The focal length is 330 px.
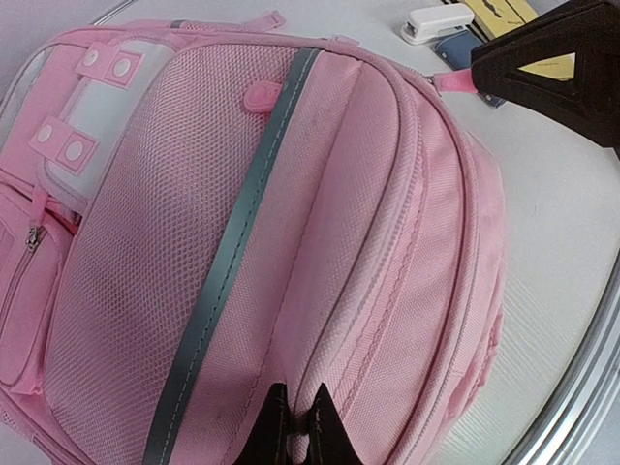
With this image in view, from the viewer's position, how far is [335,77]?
108 mm

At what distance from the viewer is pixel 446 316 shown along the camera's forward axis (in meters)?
0.105

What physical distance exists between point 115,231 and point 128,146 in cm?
3.5

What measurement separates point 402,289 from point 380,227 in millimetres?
23

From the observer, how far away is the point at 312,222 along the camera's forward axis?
0.098m

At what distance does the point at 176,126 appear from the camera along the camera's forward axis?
0.392 ft

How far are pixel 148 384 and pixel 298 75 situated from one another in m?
0.126

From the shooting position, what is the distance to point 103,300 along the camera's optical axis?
11.4 cm

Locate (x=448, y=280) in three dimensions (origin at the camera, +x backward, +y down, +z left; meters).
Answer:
(-0.107, 0.019, -0.051)

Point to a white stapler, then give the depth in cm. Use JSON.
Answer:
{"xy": [436, 21], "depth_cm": 31.3}

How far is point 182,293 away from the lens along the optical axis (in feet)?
0.348

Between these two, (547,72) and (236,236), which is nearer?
(236,236)

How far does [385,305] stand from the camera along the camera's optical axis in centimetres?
9.5

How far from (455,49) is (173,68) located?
1.134 ft

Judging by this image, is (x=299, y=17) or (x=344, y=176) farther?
(x=299, y=17)

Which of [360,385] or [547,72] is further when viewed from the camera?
[547,72]

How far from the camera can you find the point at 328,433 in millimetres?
65

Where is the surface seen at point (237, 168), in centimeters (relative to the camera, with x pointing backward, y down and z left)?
(-11.3, -2.0, 2.2)
